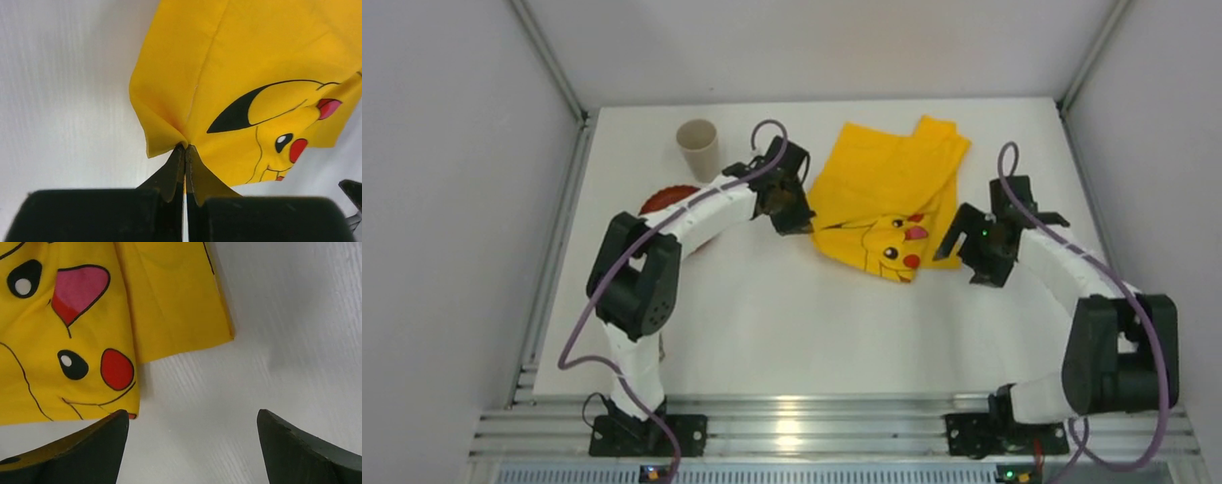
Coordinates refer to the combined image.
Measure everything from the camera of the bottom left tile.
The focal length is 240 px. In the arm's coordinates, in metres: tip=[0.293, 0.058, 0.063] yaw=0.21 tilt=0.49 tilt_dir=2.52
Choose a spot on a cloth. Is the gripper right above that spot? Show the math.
Cloth: at (92, 322)
Where the gripper would land: (214, 377)
Error right in the picture ~ -0.090 m
Error up in the picture ~ 0.040 m
Picture right, in the arm's axes = (cos(yaw), sin(yaw)) = (cos(0.21), sin(0.21)) = (0.978, 0.208)
Picture up, in the arm's axes = (-sin(yaw), cos(yaw)) = (-0.208, 0.978)
Move = error right * picture right + error up * picture up = -0.090 * (0.978, 0.208) + 0.040 * (-0.208, 0.978) = (-0.096, 0.020) m
Goal = tip + move = (0.293, 0.058) + (-0.096, 0.020) = (0.197, 0.078) m
Length of the move = sqrt((-0.096)**2 + 0.020**2) = 0.098 m
Lined up (within 0.02 m)? 0.098 >= 0.02, so no
